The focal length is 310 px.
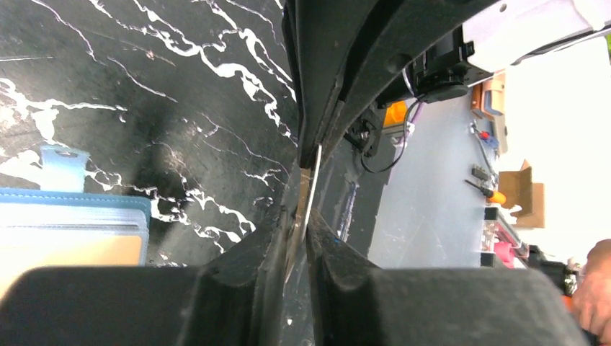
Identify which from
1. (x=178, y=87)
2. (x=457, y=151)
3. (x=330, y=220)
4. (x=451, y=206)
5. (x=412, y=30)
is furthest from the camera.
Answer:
(x=457, y=151)

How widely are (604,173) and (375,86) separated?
2297 millimetres

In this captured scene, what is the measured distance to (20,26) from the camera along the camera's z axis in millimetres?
187

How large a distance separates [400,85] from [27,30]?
355 millimetres

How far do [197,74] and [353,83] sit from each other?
0.189 metres

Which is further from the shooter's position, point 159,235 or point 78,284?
point 159,235

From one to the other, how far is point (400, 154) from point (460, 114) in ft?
0.960

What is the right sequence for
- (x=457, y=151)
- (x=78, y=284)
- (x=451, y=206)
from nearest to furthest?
1. (x=78, y=284)
2. (x=451, y=206)
3. (x=457, y=151)

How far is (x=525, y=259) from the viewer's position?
0.838 metres

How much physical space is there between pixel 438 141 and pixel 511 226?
36.4 centimetres

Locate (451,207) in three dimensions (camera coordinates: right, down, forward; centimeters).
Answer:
(28.6, 6.0, 58.5)

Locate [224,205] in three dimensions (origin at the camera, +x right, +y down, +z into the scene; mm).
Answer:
(-65, 25, 270)

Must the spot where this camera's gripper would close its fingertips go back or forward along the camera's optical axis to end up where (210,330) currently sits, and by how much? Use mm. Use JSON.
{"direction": "back", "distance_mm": 109}

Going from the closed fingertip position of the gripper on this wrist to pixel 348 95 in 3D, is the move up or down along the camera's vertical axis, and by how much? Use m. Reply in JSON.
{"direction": "up", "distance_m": 0.049}

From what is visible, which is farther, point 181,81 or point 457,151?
point 457,151

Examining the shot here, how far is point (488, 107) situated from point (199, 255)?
0.669m

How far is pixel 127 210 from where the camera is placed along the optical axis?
20.7 cm

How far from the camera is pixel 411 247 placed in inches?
18.60

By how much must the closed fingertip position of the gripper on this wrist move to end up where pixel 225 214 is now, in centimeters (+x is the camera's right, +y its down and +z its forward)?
(-6.2, 1.5, 11.9)

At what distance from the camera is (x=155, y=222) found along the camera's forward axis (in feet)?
0.753

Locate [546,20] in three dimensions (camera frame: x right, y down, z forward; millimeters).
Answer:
(206, -130, 257)

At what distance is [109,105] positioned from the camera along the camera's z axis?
21.6cm

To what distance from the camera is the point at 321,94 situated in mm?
121

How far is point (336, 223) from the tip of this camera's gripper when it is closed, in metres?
0.225

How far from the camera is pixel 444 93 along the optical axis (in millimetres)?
342

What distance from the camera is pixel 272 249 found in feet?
0.303

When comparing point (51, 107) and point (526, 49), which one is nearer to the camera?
point (51, 107)
